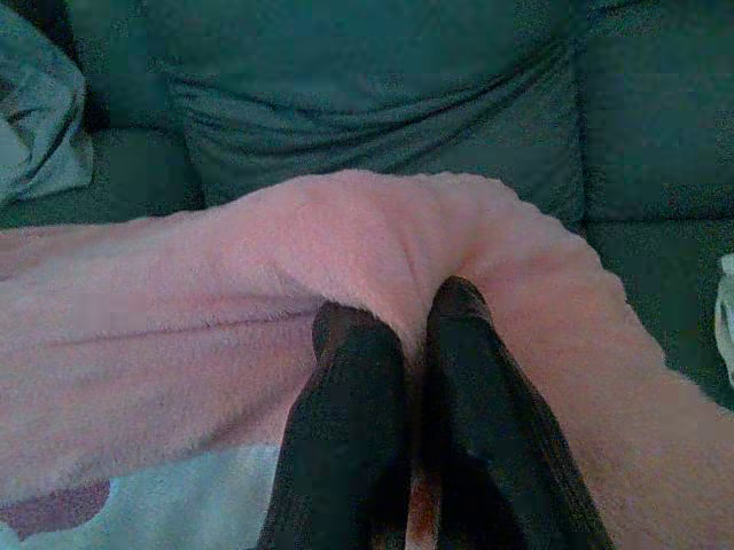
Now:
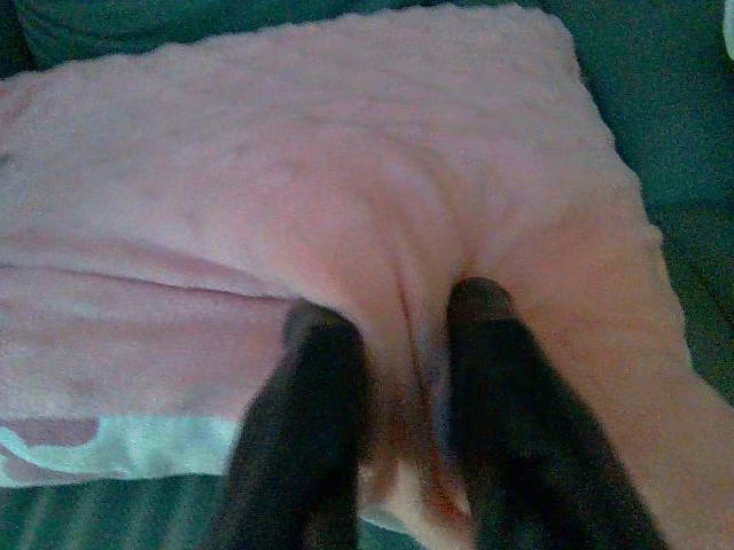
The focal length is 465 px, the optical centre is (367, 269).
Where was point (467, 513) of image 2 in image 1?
out of view
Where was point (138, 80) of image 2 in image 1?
hidden
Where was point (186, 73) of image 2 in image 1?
hidden
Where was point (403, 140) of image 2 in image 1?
hidden
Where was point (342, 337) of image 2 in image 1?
on the gripper
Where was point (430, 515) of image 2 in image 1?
out of view
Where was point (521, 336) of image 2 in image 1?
on the gripper
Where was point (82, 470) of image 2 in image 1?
out of view
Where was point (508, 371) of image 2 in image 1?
on the gripper
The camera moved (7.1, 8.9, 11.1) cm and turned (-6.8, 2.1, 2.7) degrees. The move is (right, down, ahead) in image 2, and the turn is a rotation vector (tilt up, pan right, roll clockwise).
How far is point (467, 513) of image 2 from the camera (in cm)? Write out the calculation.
Match in image 1: out of view, so can't triangulate
Depth ≈ 8.3 cm
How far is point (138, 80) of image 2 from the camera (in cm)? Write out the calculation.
Match in image 1: hidden, so can't triangulate
Depth ≈ 22.6 cm
